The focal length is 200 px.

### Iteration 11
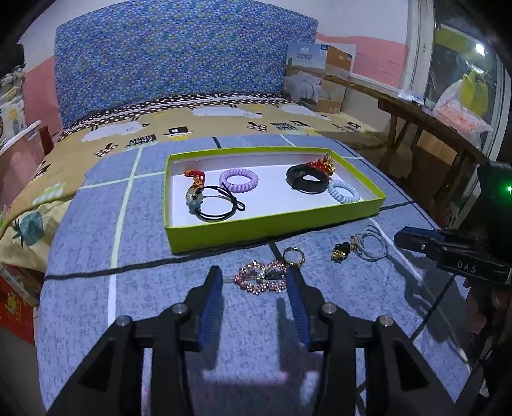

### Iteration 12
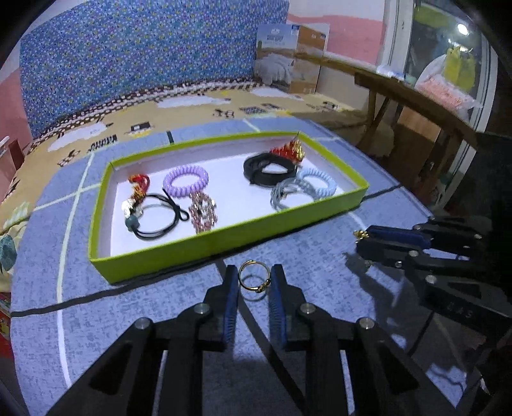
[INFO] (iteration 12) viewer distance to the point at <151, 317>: 11.2 cm.
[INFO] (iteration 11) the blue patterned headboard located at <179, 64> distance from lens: 90.7 cm.
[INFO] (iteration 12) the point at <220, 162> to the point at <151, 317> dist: 20.3 cm.
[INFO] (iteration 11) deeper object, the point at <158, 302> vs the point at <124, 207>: The point at <124, 207>.
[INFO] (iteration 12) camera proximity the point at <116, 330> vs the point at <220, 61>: The point at <116, 330>.
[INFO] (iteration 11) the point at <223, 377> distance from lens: 10.0 cm.
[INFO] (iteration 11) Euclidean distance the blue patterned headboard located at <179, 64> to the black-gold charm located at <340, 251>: 138.1 cm.
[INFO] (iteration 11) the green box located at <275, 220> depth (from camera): 18.1 cm.
